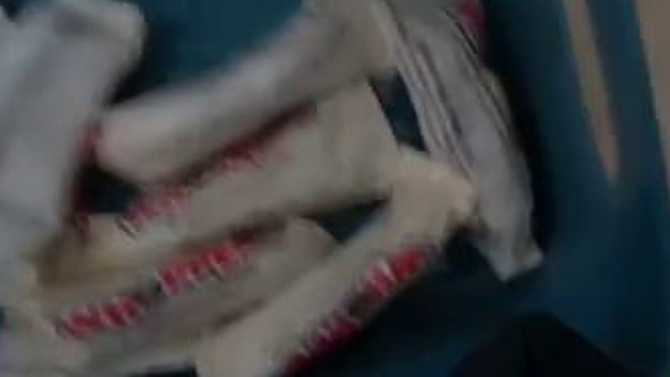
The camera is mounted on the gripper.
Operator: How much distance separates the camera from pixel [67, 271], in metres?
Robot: Around 0.185 m.
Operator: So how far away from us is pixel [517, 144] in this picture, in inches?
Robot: Roughly 6.3 in from the viewpoint.
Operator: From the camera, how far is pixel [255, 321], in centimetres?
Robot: Looks like 18.0 cm.
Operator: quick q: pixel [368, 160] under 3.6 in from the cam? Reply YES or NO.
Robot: NO.
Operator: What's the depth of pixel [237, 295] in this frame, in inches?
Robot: The depth is 7.1 in.
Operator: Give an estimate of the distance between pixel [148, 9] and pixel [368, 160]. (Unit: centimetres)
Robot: Around 7.1 cm.
